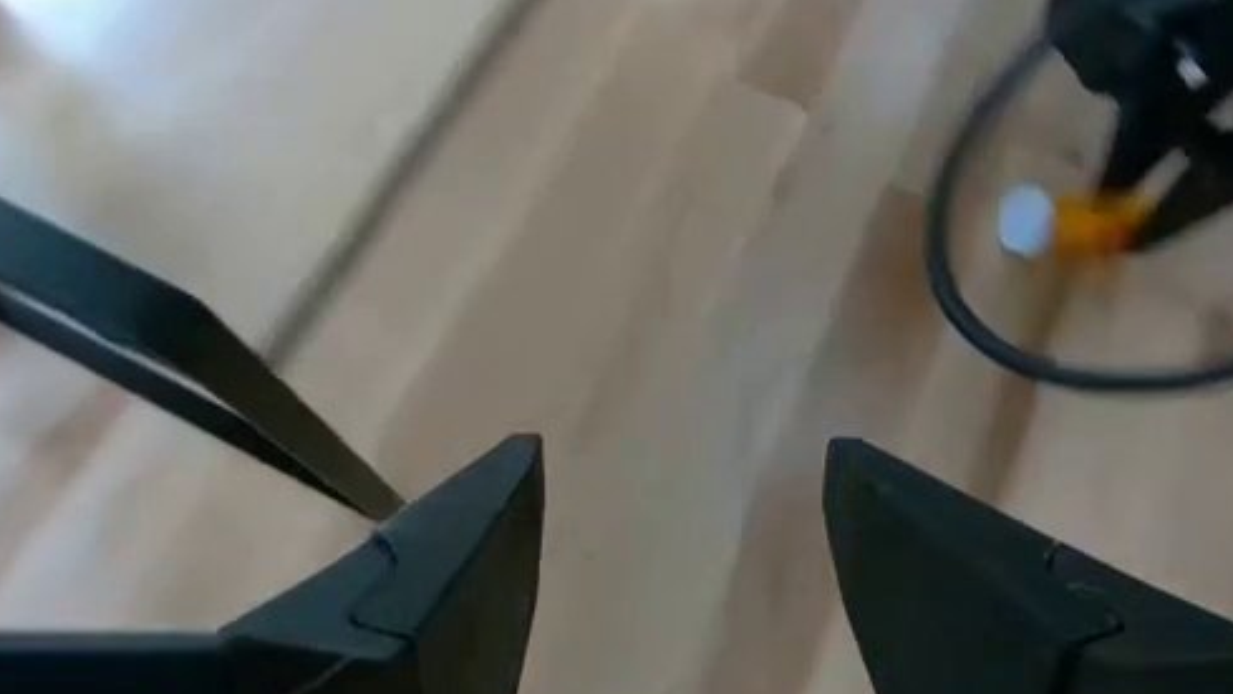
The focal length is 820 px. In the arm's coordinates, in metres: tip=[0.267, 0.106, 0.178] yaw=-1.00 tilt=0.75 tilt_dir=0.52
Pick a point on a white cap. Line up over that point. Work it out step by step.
White cap: at (1027, 223)
Where the gripper would land: (631, 605)
Gap right in the image ≈ 0.173 m
Gap up in the image ≈ 0.158 m
Image right, in the arm's axes = (cos(yaw), sin(yaw)) = (cos(-1.00), sin(-1.00)) = (0.540, -0.841)
Image up, in the arm's axes = (-sin(yaw), cos(yaw)) = (0.841, 0.540)
Move = gap right × image right + gap up × image up = 0.173 × (0.540, -0.841) + 0.158 × (0.841, 0.540) = (0.226, -0.060) m
Target = tip + move = (0.267, 0.106) + (0.226, -0.060) = (0.493, 0.046) m
Length of the move = √(0.226² + (-0.060)²) = 0.234 m
Lined up already (within 0.02 m)? 0.234 ≥ 0.02, so no
